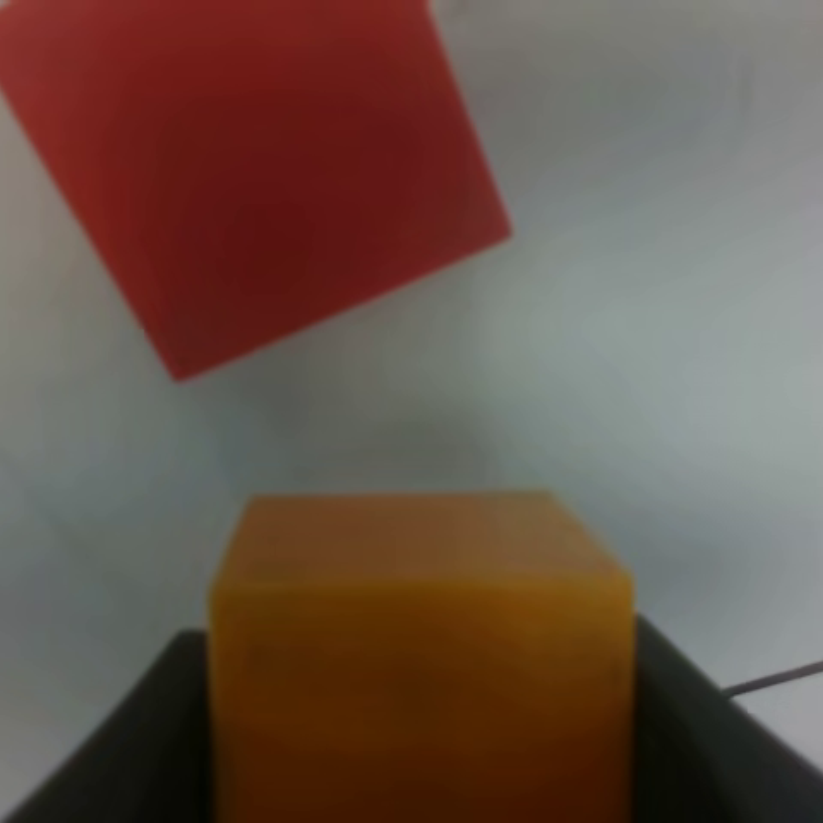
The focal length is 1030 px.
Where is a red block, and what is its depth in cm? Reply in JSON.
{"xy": [266, 163], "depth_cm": 10.4}
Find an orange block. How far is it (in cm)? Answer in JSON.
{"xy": [422, 655], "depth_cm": 10.1}
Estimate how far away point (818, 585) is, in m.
0.19
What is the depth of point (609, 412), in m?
0.17
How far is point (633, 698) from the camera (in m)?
0.10
